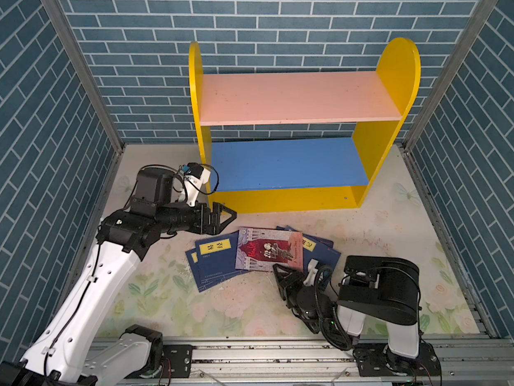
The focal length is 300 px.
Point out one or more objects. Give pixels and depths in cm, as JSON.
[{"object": "navy book", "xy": [191, 255], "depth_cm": 92.7}]
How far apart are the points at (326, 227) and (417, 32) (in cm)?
66.6
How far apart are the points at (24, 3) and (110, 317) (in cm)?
84.6
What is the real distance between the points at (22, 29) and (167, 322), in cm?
84.0
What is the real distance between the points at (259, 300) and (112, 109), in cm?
86.2
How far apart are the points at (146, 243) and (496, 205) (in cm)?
89.7
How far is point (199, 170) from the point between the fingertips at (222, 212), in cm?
12.4
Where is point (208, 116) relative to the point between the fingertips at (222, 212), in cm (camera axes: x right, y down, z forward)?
-3.5, -23.1, 0.6
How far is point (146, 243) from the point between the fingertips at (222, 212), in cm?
24.1
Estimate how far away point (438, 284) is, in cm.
88.2
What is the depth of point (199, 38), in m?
0.948
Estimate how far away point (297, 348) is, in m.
0.787
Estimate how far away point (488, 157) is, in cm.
85.7
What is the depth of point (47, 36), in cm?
86.8
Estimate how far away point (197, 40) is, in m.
0.950
